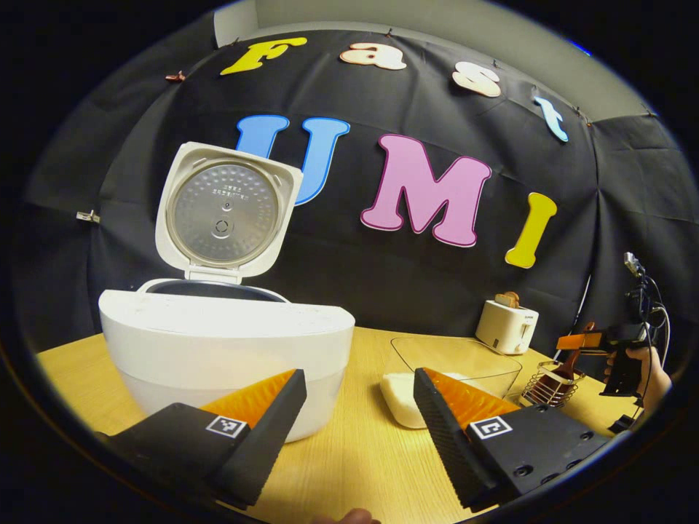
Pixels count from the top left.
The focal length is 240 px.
further back: the spot at column 312, row 96 or the spot at column 283, row 193	the spot at column 312, row 96
the spot at column 325, row 123 depth (from camera)	21.0 inches
the spot at column 324, row 138 distance from lens	21.3 inches
the spot at column 247, row 182/the spot at column 380, row 301 closer to camera	the spot at column 247, row 182
viewer distance to the spot at column 311, row 173	22.0 inches
